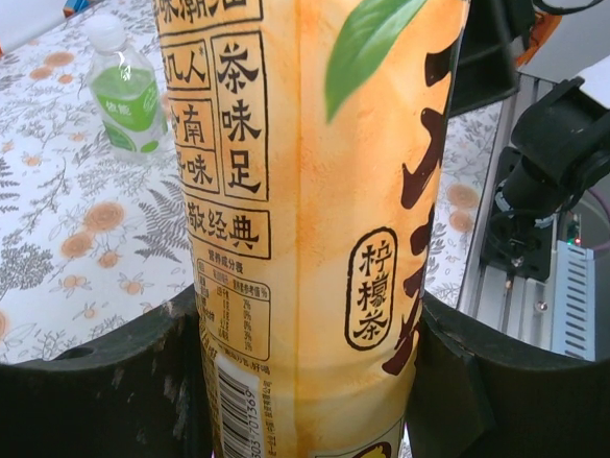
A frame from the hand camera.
Of the two, the amber tea bottle near x=310, y=162 and the point at x=591, y=190, which is closest to the camera?
=> Of the amber tea bottle near x=310, y=162 and the point at x=591, y=190, the lower depth value goes to the amber tea bottle near x=310, y=162.
Of the two, the point at x=188, y=404 and the point at x=502, y=457, which is closest to the camera?
=> Of the point at x=188, y=404 and the point at x=502, y=457, the lower depth value goes to the point at x=502, y=457.
Of the two, the point at x=104, y=1 and the point at x=282, y=453, which is closest to the camera?
=> Of the point at x=104, y=1 and the point at x=282, y=453, the lower depth value goes to the point at x=282, y=453.
Of the two, the point at x=506, y=122 and the point at x=525, y=348, which is closest to the camera?
=> Of the point at x=506, y=122 and the point at x=525, y=348, the lower depth value goes to the point at x=525, y=348.
